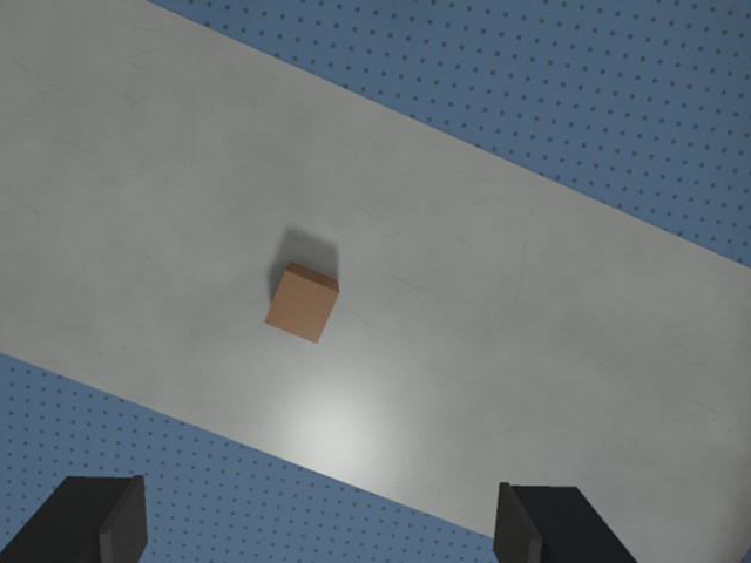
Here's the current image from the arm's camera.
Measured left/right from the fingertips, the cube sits 0.011m to the left.
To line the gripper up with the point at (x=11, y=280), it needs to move 0.186m to the left.
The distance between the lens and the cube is 0.264m.
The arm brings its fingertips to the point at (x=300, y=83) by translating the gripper 0.013m to the left, 0.111m up and 0.204m forward.
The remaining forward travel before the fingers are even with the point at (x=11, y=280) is 0.204m.
